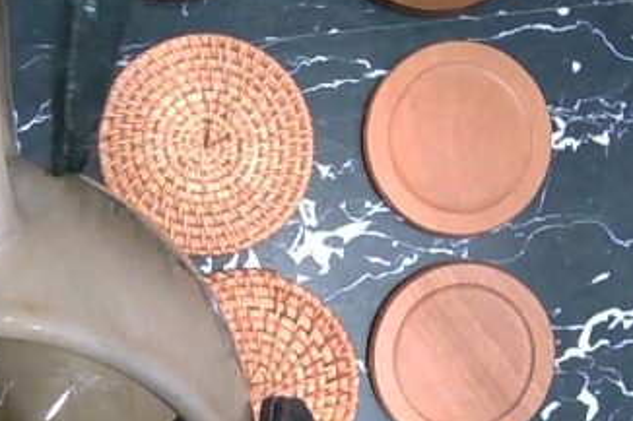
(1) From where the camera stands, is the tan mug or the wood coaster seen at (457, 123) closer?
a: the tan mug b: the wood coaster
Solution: a: the tan mug
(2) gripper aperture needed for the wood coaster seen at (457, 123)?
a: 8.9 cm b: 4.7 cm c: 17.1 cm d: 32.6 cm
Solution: a: 8.9 cm
